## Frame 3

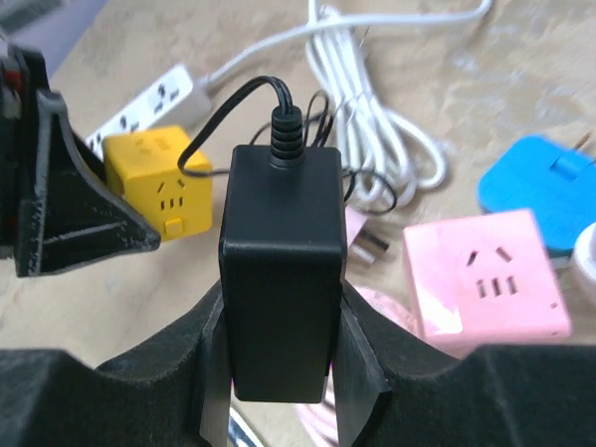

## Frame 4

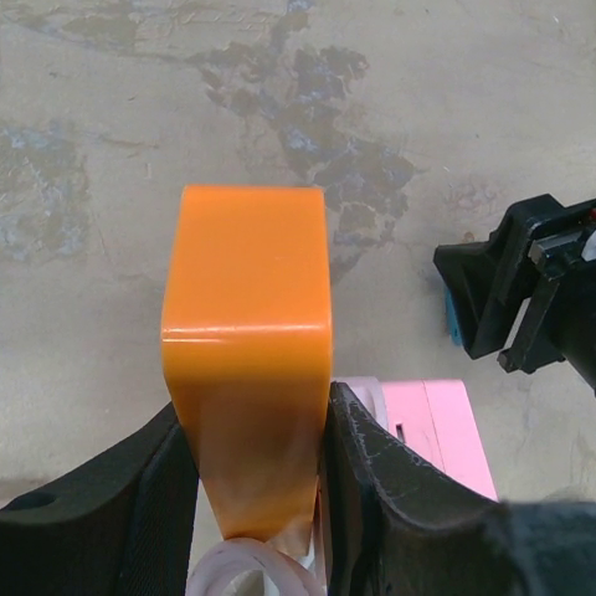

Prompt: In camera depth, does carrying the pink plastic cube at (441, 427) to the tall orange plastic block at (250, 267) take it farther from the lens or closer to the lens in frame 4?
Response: Closer.

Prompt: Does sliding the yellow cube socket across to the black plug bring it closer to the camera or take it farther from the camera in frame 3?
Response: Closer.

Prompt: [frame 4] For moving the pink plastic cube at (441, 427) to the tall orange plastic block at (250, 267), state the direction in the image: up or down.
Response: Up.

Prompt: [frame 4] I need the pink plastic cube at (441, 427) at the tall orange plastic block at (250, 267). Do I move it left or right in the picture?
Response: Left.

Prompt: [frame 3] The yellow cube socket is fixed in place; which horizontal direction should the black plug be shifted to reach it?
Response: Left.

